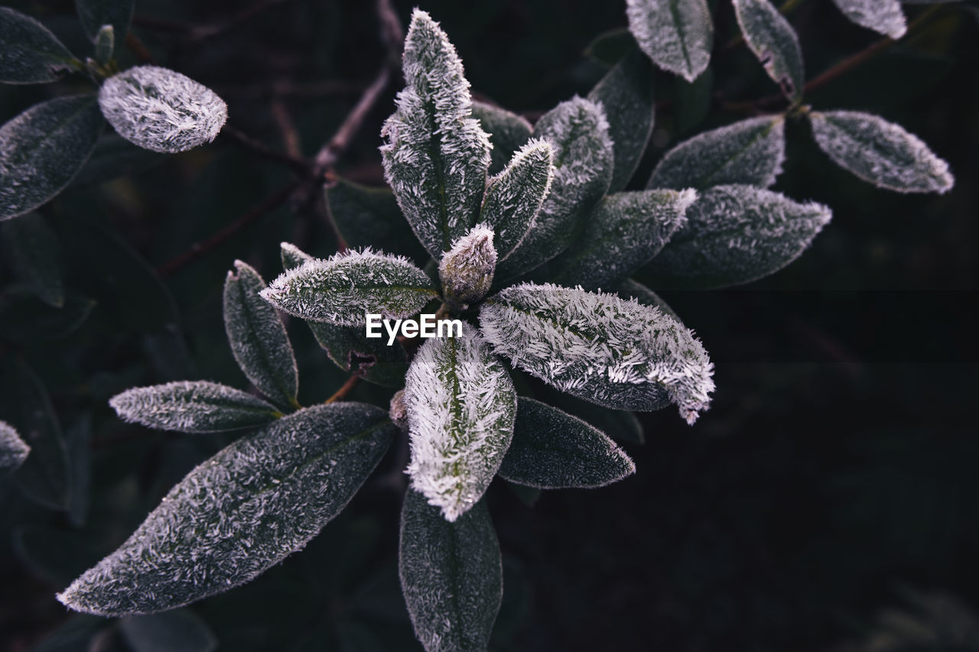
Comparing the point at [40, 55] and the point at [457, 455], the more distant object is the point at [40, 55].
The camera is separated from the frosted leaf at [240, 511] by 0.15 meters.
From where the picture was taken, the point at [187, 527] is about 0.15 meters away.
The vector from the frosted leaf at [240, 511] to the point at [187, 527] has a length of 0.01 meters.
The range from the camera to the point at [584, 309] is 0.15 meters.
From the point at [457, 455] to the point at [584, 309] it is 0.04 meters.
